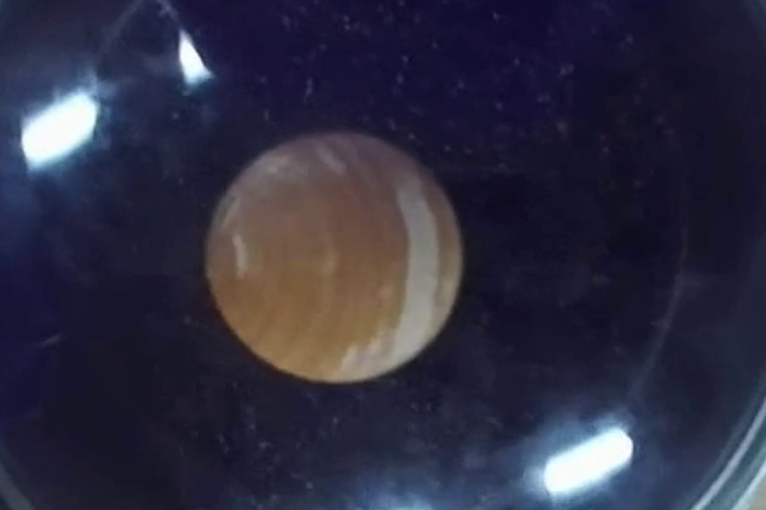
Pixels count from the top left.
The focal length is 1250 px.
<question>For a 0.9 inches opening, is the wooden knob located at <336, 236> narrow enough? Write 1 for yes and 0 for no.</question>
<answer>0</answer>
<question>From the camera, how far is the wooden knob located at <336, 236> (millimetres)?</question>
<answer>177 millimetres</answer>
